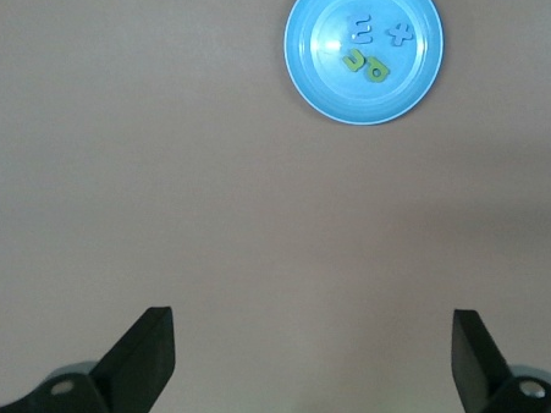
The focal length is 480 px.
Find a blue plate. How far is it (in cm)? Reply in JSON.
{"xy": [364, 37], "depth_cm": 61.0}
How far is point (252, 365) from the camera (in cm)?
69.6
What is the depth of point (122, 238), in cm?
67.6
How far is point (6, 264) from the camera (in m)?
0.69
